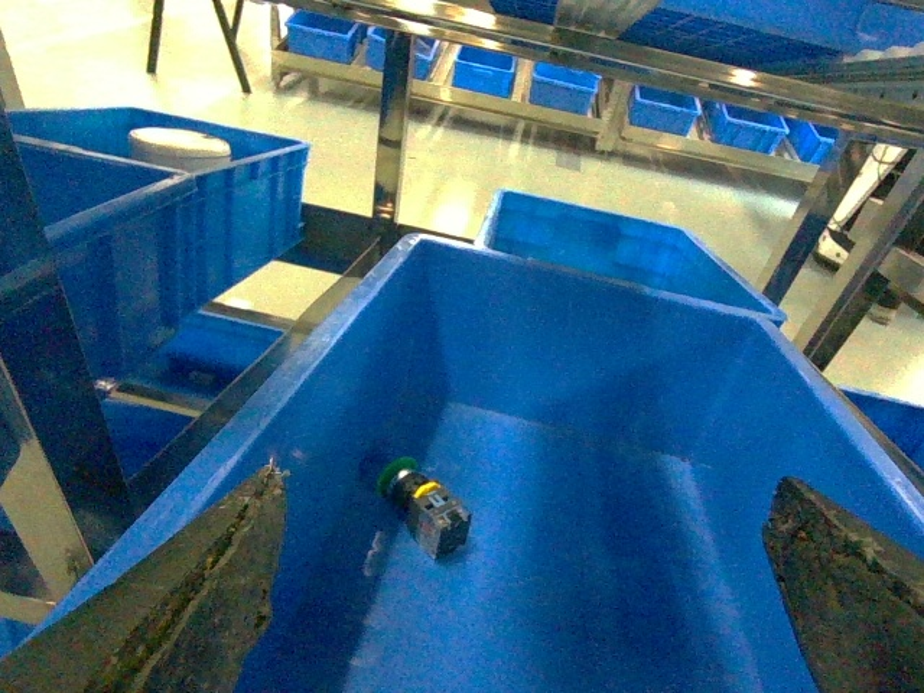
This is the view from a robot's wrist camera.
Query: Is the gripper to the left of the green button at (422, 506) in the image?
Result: No.
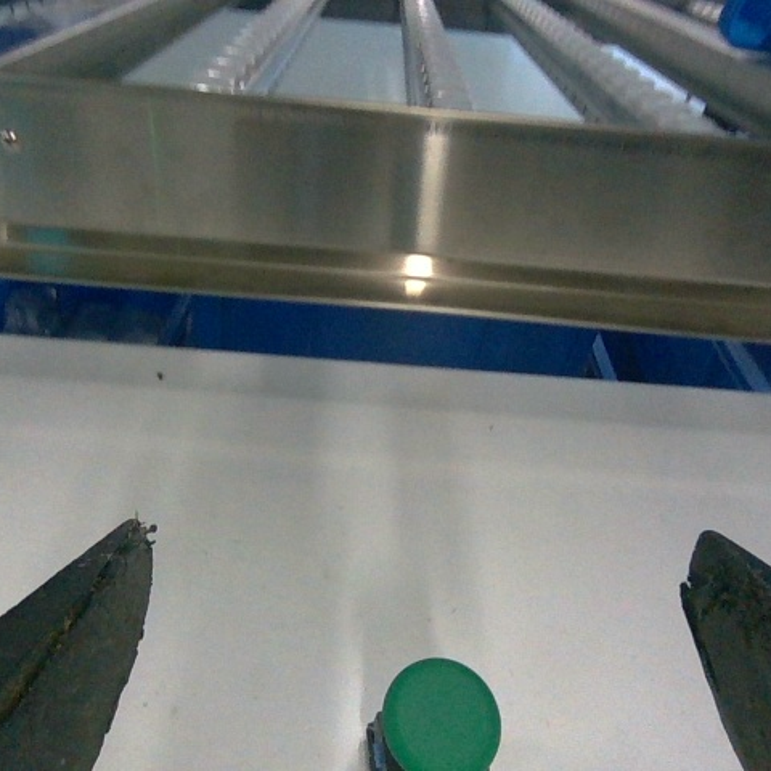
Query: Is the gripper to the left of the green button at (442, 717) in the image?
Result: Yes.
